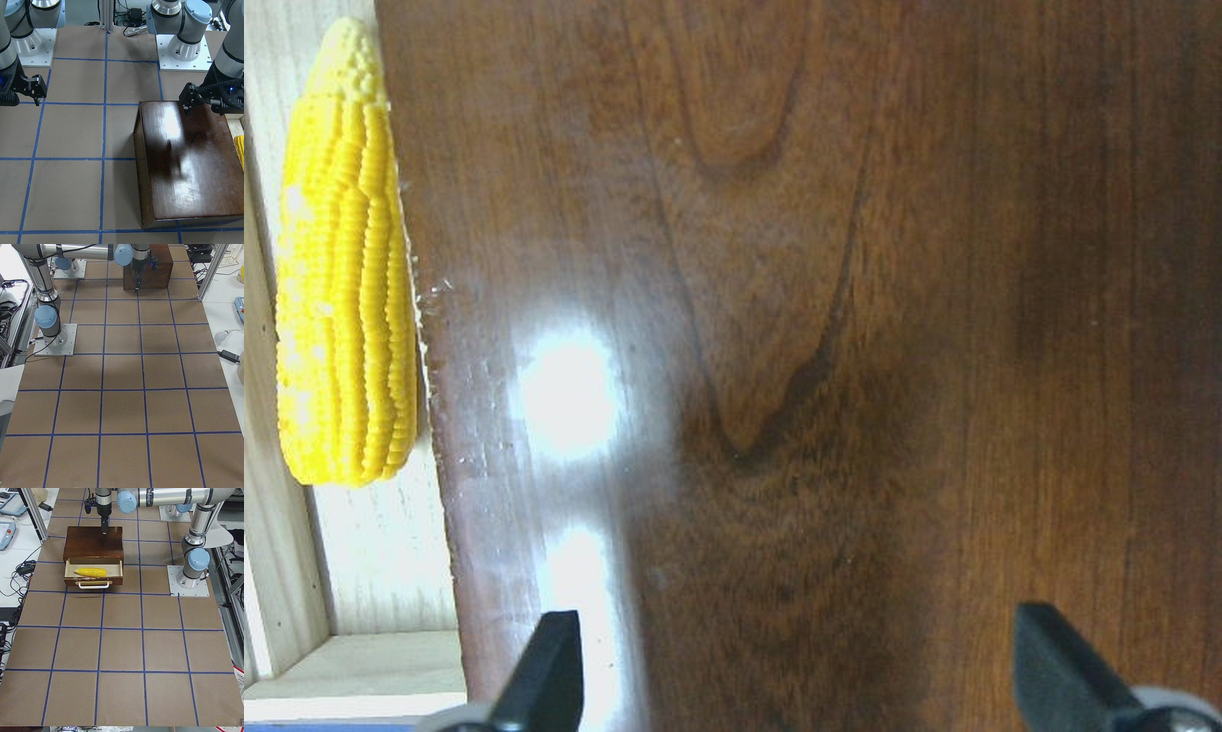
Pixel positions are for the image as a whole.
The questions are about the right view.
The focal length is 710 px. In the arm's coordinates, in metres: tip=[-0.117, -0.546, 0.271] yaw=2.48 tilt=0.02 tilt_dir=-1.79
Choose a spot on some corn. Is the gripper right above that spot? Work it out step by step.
Corn: pixel (344, 267)
Going straight down, the gripper lands at: (779, 529)
Offset right in the image ~ -0.160 m
Offset up in the image ~ 0.090 m
Image right, in the arm's axes = (cos(yaw), sin(yaw)) = (cos(2.48), sin(2.48)) = (-0.789, 0.614)
Image up, in the arm's axes = (-sin(yaw), cos(yaw)) = (-0.614, -0.789)
Move = offset right * image right + offset up * image up = -0.160 * (-0.789, 0.614) + 0.090 * (-0.614, -0.789) = (0.071, -0.169) m
New position = tip + move = (-0.117, -0.546) + (0.071, -0.169) = (-0.046, -0.715) m
Length of the move = sqrt(0.071**2 + (-0.169)**2) = 0.183 m
Lined up (within 0.02 m)? 0.183 >= 0.02, so no
